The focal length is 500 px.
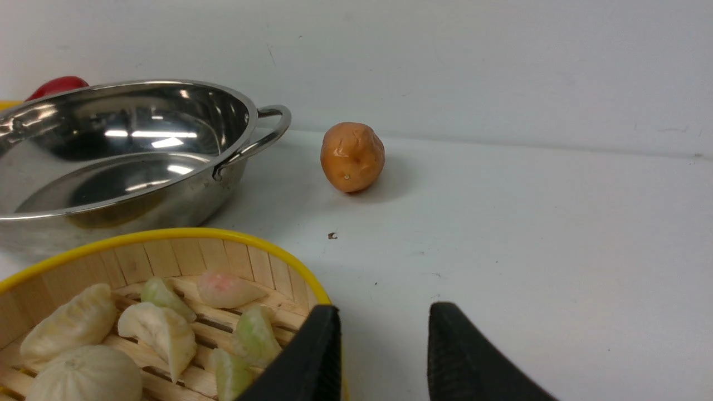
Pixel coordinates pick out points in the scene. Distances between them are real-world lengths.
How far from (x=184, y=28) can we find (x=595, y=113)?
46.4 cm

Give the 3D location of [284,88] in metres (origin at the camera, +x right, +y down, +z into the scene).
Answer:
(-0.097, -0.144, 0.599)

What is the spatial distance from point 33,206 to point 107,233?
152 mm

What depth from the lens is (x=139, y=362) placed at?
1.019 feet

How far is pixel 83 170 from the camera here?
0.54 metres

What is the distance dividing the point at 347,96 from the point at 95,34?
0.32 meters

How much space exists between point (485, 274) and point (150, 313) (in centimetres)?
23.5

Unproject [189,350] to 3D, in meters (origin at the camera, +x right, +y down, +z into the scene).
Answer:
(-0.106, 0.084, 0.304)

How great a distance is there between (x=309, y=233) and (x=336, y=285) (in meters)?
0.07

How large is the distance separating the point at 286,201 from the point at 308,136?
0.471 feet

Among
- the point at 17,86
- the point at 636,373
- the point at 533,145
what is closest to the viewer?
the point at 636,373

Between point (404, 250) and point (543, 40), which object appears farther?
point (543, 40)

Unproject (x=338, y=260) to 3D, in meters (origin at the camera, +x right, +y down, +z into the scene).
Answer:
(-0.023, 0.041, 0.405)

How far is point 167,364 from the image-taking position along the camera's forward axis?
0.30 m

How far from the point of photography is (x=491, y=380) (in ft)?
0.27

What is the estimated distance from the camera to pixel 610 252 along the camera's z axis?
0.40 meters

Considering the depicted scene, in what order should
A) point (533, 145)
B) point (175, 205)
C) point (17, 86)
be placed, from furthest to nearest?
point (17, 86) > point (533, 145) > point (175, 205)

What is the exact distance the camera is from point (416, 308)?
35.7 cm

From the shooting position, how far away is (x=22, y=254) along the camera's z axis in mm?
423

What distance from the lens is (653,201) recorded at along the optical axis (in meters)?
0.46

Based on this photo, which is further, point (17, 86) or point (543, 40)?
point (17, 86)

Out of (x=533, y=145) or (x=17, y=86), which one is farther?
(x=17, y=86)

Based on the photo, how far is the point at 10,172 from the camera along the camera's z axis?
0.49 meters
